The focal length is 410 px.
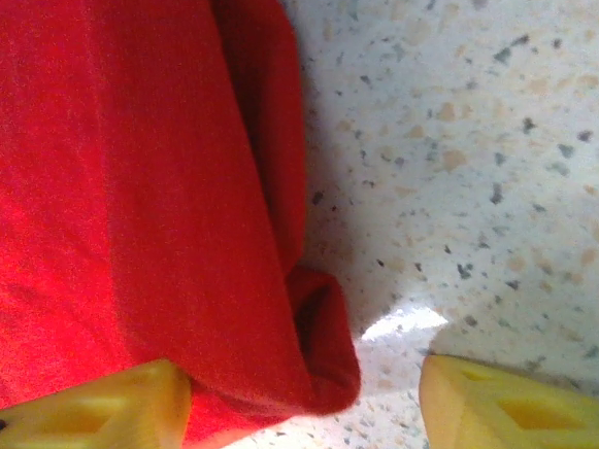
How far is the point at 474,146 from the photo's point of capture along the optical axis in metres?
0.073

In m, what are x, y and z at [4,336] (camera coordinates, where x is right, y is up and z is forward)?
(-0.104, -0.040, 0.141)

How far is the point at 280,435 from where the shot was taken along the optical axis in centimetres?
12.3

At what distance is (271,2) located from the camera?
3.07 inches

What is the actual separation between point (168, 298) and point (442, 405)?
0.202 feet

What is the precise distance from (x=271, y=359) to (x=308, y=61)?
6.0cm

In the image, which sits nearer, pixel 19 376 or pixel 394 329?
pixel 394 329

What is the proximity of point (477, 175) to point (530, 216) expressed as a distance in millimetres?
12

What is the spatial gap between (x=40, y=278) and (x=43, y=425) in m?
0.079

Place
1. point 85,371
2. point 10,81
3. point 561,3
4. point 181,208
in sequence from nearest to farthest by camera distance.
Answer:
point 561,3
point 181,208
point 10,81
point 85,371

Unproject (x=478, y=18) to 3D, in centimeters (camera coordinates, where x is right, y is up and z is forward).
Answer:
(3.0, 3.4, 6.6)

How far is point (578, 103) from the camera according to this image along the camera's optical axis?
64 mm

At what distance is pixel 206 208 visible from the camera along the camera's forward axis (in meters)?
0.079

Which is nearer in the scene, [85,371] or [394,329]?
[394,329]

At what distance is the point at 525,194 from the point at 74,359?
0.142 metres

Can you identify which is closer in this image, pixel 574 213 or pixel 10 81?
pixel 574 213

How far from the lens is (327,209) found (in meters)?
0.091

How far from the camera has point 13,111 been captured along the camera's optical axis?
112mm

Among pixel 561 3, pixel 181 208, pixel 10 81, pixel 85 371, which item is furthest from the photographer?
pixel 85 371

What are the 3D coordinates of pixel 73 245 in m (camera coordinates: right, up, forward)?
(-0.068, -0.006, 0.121)

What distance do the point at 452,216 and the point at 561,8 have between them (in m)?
0.037

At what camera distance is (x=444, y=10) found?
6.8 centimetres

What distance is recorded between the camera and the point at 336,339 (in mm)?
89
